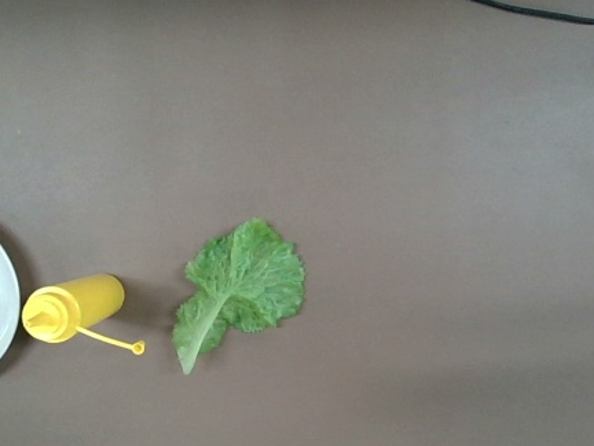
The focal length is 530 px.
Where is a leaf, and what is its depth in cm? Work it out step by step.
Location: (248, 274)
Endpoints: (177, 318), (296, 255)
Size in pixels = sqrt((296 - 177)^2 + (318 - 255)^2) = 135 px
Physical size ≈ 14.3 cm
Depth = focal length * physical size / size in pixels = 530 * 14.3 / 135 = 56.1 cm
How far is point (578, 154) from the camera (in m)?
0.556
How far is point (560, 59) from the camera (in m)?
0.545
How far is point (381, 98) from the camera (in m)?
0.552
